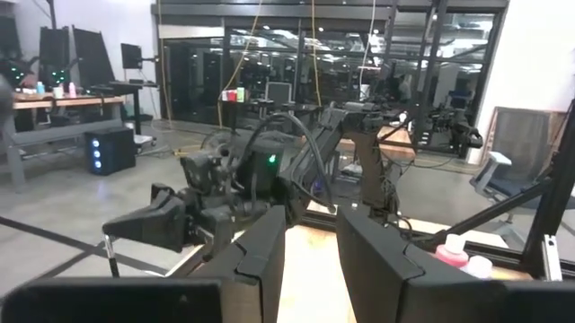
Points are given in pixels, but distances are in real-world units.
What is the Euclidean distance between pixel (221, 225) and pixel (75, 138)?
Approx. 396.2 cm.
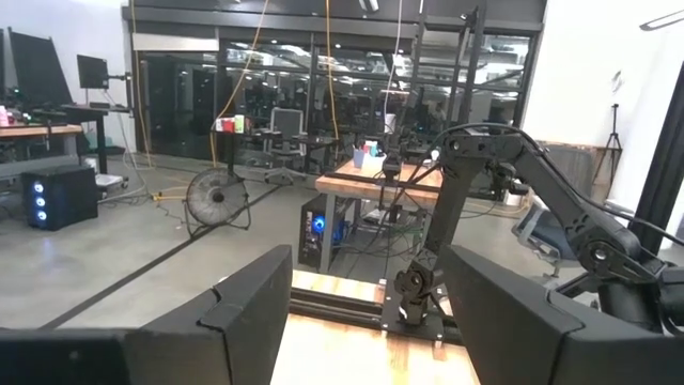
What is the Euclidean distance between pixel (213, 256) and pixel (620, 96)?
Approx. 472.5 cm.
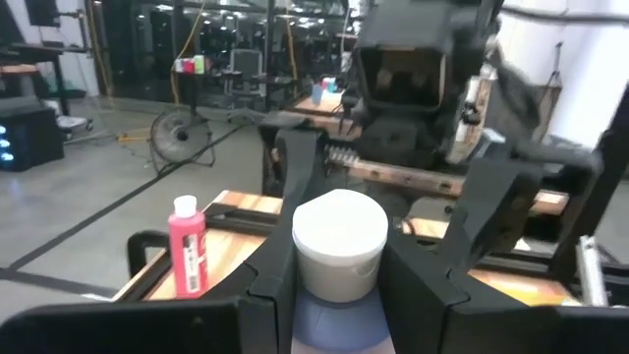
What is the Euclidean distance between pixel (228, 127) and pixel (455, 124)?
Approx. 475.9 cm.
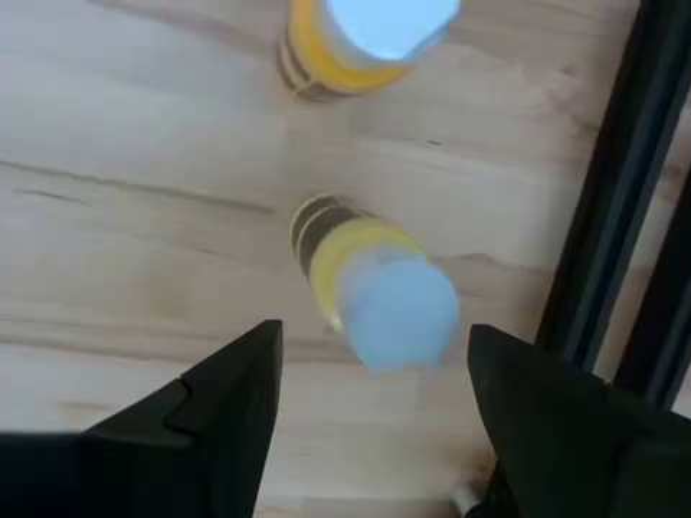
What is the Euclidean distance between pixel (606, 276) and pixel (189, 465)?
Approx. 21.8 cm.
